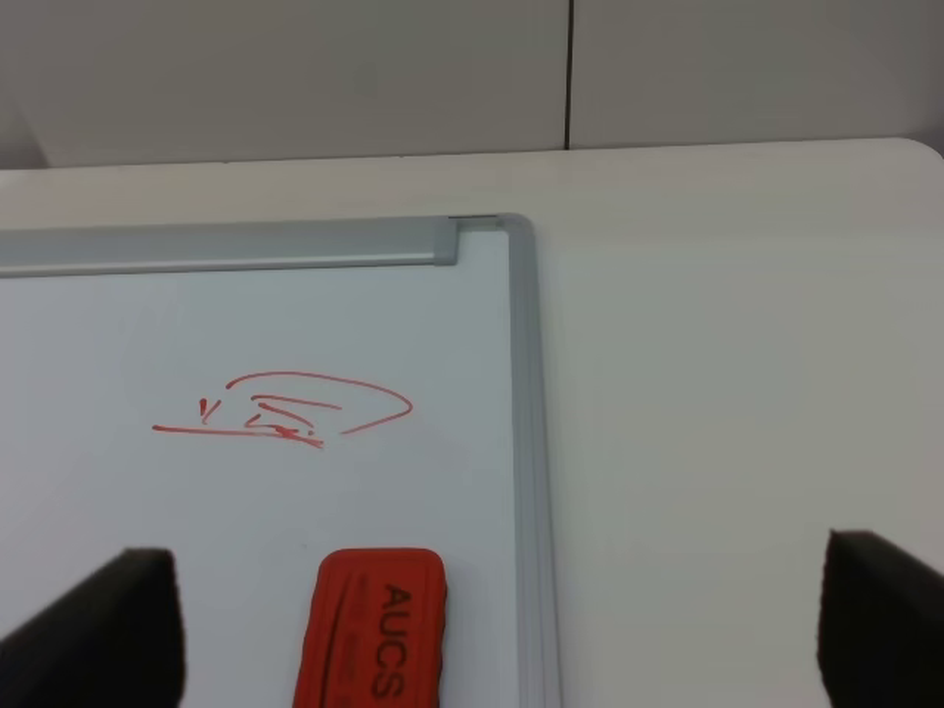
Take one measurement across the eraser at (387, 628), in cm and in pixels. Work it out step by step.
Real span ~ 5.9 cm
Edges: (307, 628), (444, 628)
Span in pixels = 444 - 307 = 137 px
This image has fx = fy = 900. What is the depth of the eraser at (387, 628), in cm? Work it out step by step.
Distance from the camera = focal length * real span / span in pixels = 900 * 5.9 / 137 = 38.8 cm
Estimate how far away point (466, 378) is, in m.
0.494
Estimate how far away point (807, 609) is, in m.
0.399
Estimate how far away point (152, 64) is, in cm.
59.0
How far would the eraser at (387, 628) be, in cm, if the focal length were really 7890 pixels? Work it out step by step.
Distance from the camera = focal length * real span / span in pixels = 7890 * 5.9 / 137 = 339.8 cm
